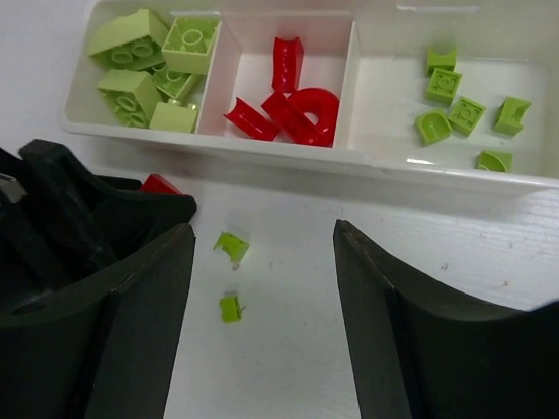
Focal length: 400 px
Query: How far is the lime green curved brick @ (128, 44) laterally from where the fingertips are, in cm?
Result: Around 9.2 cm to the left.
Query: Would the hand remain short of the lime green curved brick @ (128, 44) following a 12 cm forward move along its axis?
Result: yes
